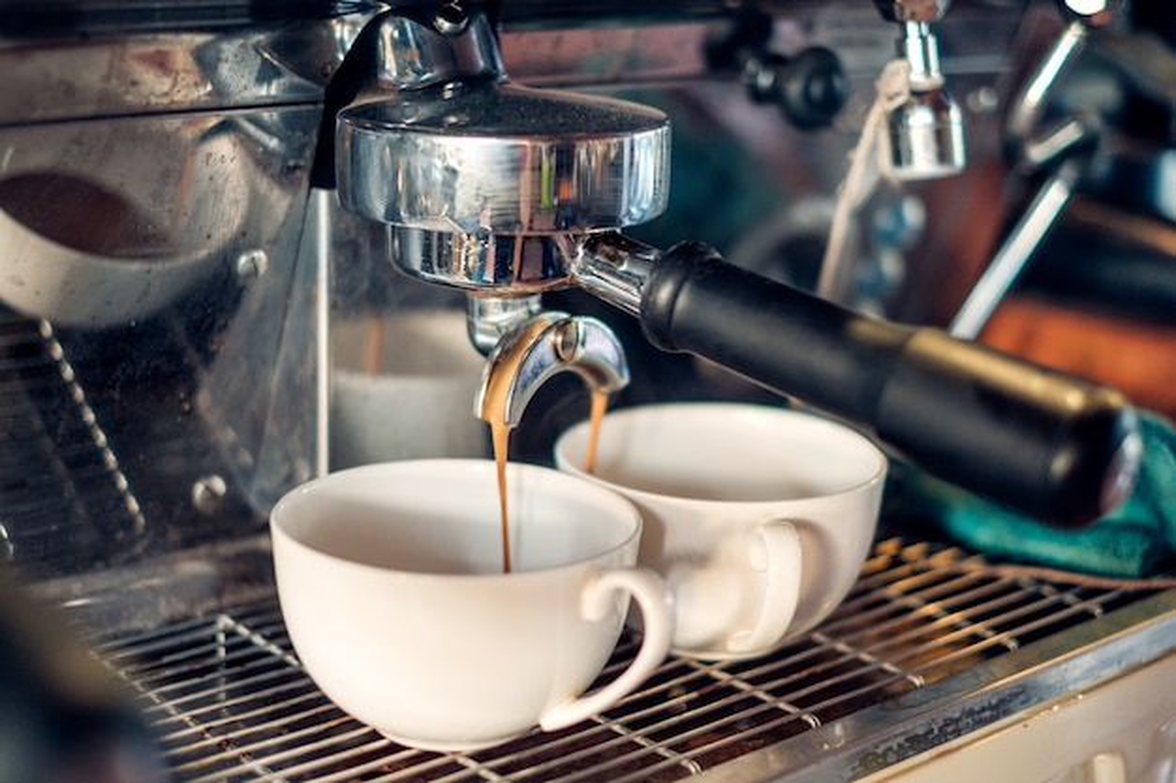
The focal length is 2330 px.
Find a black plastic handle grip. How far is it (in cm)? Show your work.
Location: (908, 385)
Endpoints: (645, 284), (1133, 479)
Size in pixels = √((1133 - 645)² + (479 - 284)²) = 526 px
Real size ≈ 10.9 cm
Distance = focal length × real size / size in pixels = 2330 × 10.9 / 526 = 48.3 cm
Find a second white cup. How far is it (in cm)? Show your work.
Location: (739, 513)
Endpoints: (573, 427), (855, 577)
Size in pixels = √((855 - 573)² + (577 - 427)²) = 319 px
Real size ≈ 8.2 cm
Distance = focal length × real size / size in pixels = 2330 × 8.2 / 319 = 59.9 cm
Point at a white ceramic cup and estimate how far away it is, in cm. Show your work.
Location: (455, 596)
Endpoints: (278, 577), (669, 622)
Size in pixels = √((669 - 278)² + (622 - 577)²) = 394 px
Real size ≈ 9.1 cm
Distance = focal length × real size / size in pixels = 2330 × 9.1 / 394 = 53.8 cm
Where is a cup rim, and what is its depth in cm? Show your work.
Location: (464, 464)
Endpoints: (269, 517), (641, 517)
Size in pixels = 641 - 269 = 372 px
Real size ≈ 9.3 cm
Distance = focal length × real size / size in pixels = 2330 × 9.3 / 372 = 58.2 cm
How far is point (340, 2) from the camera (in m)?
0.56
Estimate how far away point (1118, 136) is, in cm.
77.6
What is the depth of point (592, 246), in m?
0.55
